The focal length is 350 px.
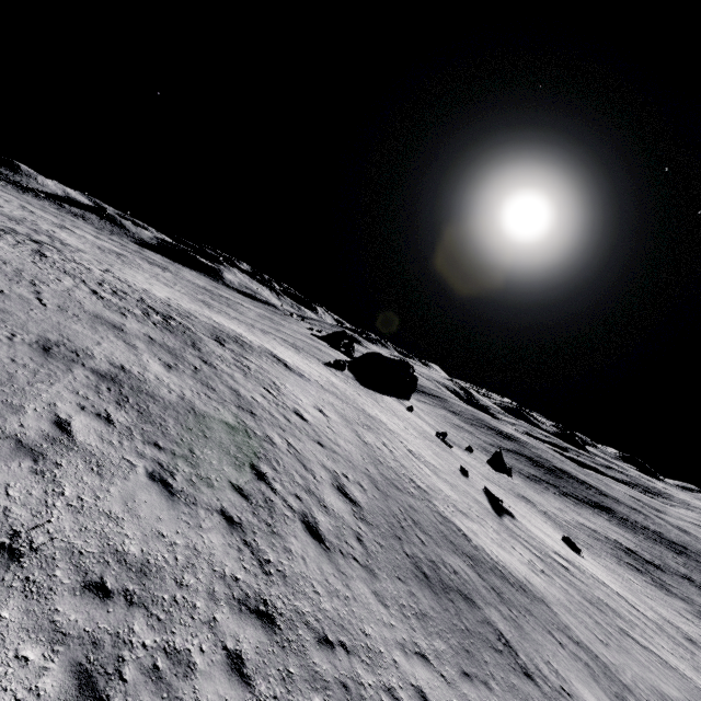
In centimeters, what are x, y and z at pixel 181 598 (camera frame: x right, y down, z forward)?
(-276, 405, 572)

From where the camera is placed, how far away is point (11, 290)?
12.7 m

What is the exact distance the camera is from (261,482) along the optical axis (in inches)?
394

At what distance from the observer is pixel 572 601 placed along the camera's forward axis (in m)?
17.0

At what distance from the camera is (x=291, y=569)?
7.83m

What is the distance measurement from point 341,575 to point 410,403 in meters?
67.0

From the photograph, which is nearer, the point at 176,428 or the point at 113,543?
the point at 113,543

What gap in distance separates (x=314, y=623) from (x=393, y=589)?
3435 mm

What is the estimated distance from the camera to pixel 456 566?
12656 millimetres

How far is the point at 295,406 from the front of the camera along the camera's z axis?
18.1 meters

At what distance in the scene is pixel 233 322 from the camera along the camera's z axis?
3884 cm

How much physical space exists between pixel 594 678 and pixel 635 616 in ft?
59.3

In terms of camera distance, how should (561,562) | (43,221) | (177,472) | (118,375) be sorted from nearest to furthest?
1. (177,472)
2. (118,375)
3. (561,562)
4. (43,221)

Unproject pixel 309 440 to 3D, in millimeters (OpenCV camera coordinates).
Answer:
(-1759, 3869, 15008)

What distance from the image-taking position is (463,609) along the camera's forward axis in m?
10.6

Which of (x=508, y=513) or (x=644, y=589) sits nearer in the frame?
(x=508, y=513)

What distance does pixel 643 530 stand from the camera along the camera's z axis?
68438mm

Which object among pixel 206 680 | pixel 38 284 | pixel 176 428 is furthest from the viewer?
pixel 38 284

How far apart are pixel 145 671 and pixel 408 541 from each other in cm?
932

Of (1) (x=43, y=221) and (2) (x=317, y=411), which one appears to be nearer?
(2) (x=317, y=411)

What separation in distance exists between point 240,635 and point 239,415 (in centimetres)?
797

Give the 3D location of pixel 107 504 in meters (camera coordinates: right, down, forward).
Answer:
(-4.45, 2.82, 6.42)

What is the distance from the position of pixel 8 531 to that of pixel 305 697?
5.14m
